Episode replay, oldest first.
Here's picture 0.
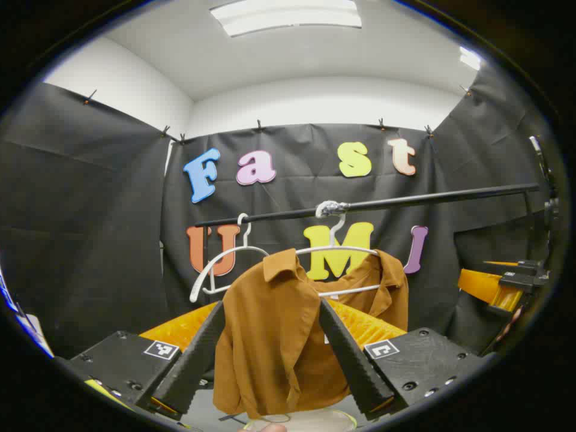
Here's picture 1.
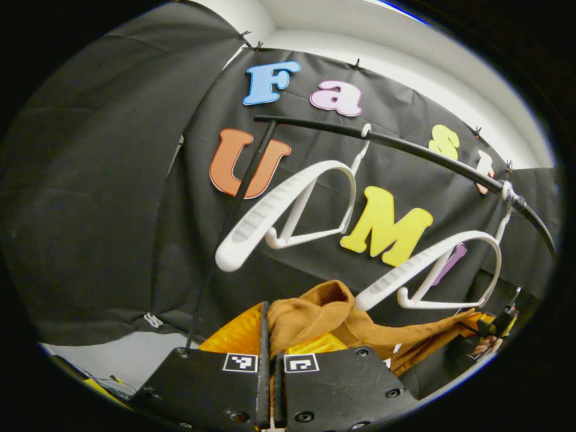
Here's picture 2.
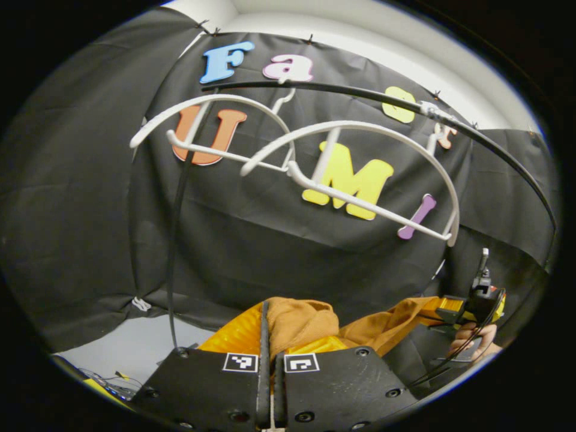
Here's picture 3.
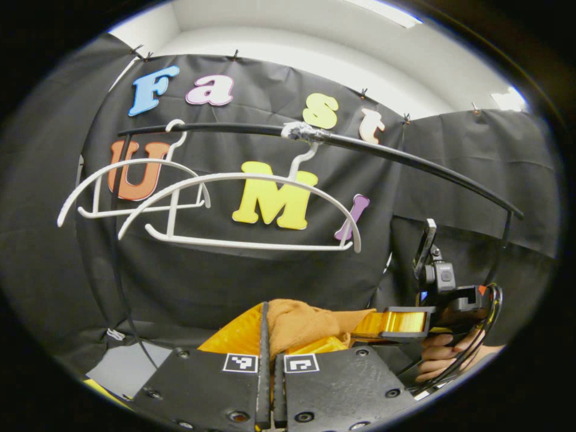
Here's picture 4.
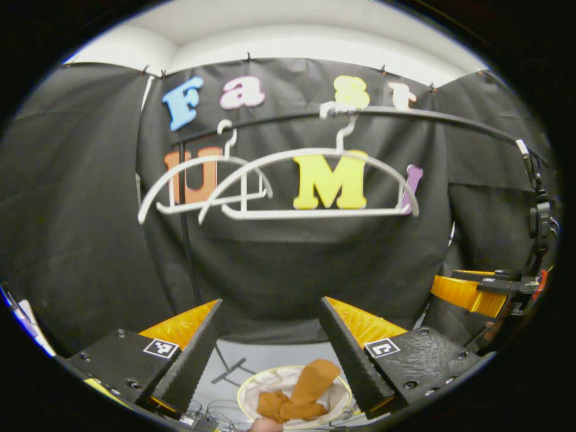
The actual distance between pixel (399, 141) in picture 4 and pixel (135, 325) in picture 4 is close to 165.4 centimetres.
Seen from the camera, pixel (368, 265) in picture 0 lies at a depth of 32.5 centimetres.
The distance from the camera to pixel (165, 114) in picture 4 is 72.1 centimetres.
